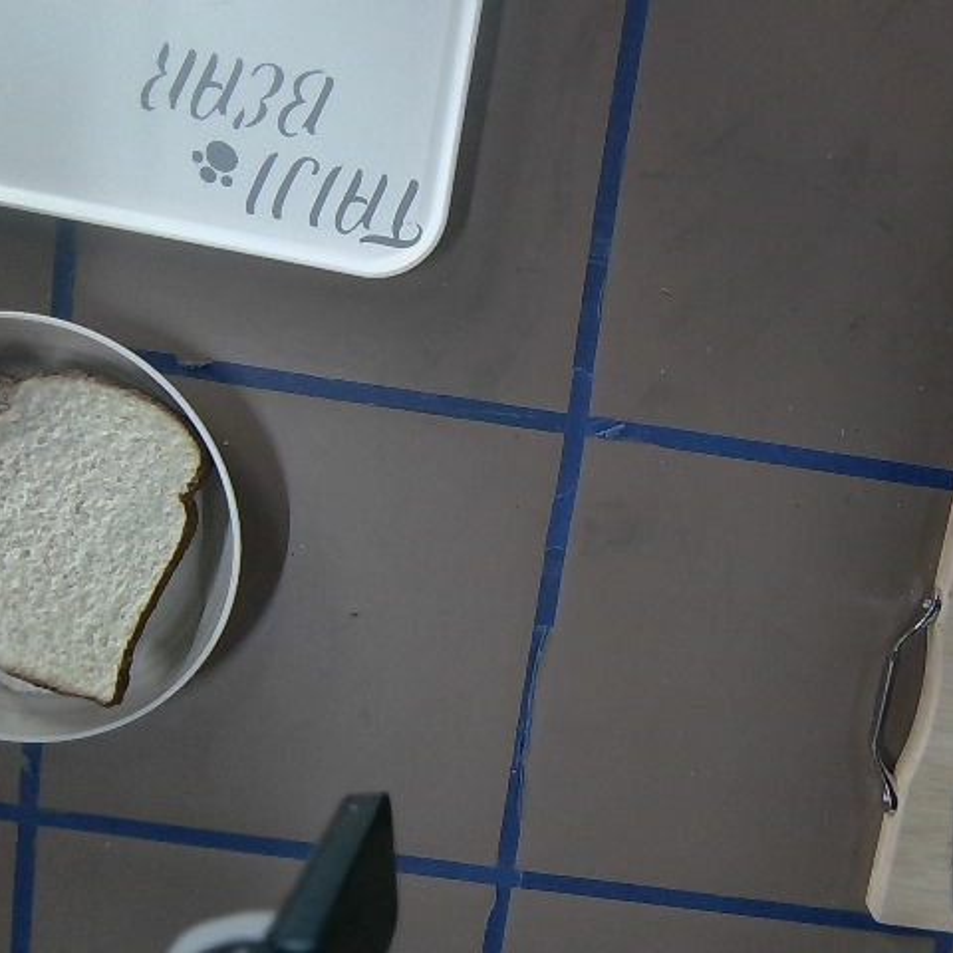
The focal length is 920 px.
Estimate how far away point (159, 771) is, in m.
0.47
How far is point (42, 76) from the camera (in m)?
0.41
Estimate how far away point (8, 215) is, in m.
0.42
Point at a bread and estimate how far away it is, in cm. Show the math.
Position in the image: (82, 471)
Endpoints: (72, 694), (84, 375)
Apparent size = √((84 - 72)² + (694 - 375)²) = 319 px
Real size ≈ 14.3 cm
Depth = focal length × real size / apparent size = 920 × 14.3 / 319 = 41.2 cm
